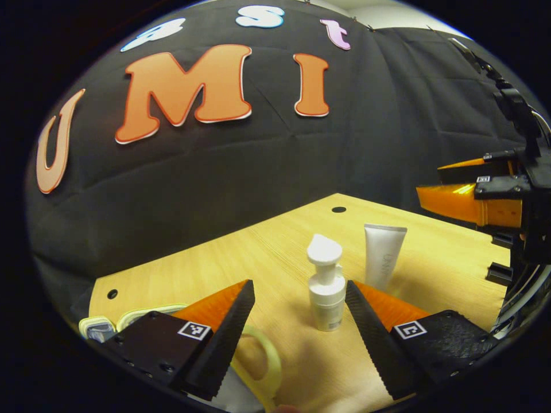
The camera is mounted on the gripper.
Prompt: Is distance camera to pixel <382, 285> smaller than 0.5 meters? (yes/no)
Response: Yes.

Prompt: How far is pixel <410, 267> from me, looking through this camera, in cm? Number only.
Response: 29.4

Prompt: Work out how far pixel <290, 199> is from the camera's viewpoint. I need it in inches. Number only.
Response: 26.7

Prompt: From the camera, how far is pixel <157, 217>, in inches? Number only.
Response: 17.5

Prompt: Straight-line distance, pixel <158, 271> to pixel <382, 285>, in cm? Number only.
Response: 54.9

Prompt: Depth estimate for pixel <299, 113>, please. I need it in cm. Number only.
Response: 55.5

